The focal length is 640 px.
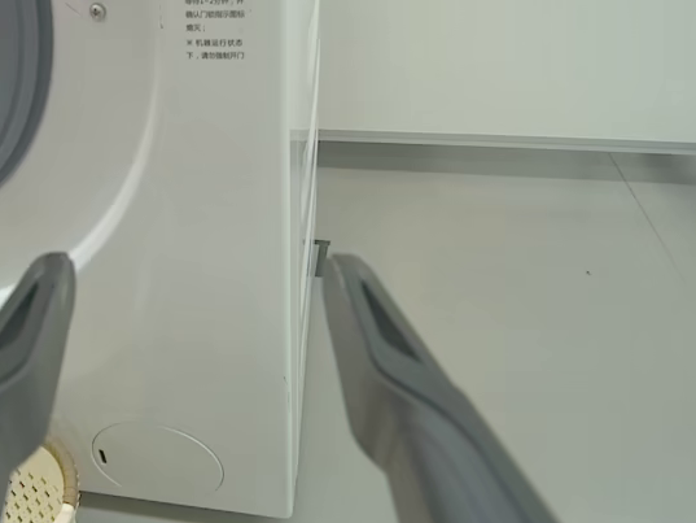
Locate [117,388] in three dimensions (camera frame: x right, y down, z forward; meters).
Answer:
(-0.164, 0.092, 0.437)

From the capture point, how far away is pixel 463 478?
7.7 cm

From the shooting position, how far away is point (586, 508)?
601 mm

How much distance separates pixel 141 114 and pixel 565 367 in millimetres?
559

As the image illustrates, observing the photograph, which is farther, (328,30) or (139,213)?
(328,30)

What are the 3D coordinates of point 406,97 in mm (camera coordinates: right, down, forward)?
(76, -231, 948)

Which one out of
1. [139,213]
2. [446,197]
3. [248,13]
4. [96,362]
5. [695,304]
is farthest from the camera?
[446,197]

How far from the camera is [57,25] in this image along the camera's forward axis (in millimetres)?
303

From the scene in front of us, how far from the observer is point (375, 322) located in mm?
105

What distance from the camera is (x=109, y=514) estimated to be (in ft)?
1.773

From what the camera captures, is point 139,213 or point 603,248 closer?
point 139,213

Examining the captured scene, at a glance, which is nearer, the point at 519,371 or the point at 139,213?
the point at 139,213

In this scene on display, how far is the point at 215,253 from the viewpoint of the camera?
1.204 ft

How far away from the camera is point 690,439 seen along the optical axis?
2.215 ft

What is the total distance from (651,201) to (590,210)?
0.301 ft

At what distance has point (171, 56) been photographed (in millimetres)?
298

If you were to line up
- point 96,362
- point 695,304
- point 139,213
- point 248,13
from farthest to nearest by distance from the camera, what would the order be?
point 695,304 > point 96,362 > point 139,213 > point 248,13

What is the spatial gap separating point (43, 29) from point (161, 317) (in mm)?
187

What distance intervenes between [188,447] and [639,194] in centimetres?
79.9

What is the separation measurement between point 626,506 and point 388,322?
0.583m

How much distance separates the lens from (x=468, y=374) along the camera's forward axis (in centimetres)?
72.2

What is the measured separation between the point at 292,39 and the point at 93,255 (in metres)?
0.171

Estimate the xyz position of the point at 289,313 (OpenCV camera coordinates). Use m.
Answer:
(-0.037, 0.032, 0.401)
